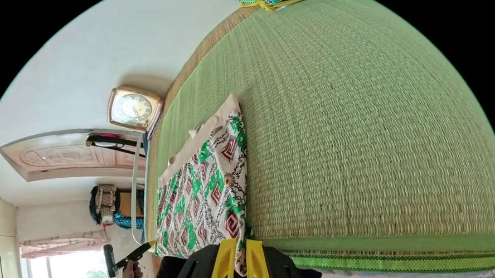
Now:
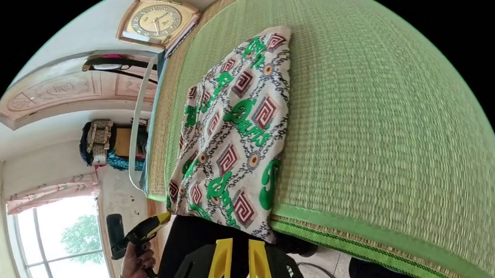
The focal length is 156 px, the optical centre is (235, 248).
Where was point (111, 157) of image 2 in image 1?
[117, 217]
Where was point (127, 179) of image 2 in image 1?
[131, 236]
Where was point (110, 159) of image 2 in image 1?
[116, 219]
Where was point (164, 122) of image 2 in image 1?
[152, 201]
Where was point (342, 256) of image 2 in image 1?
out of view
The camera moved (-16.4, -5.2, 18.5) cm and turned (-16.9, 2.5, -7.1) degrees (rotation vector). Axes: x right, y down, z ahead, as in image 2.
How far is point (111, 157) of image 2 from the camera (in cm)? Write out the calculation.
Same point in image 1: (117, 217)
Lens distortion: too large to triangulate
Estimated depth ≈ 122.4 cm
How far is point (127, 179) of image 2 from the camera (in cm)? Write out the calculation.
Same point in image 1: (131, 236)
Lens distortion: too large to triangulate
Estimated depth ≈ 176.5 cm
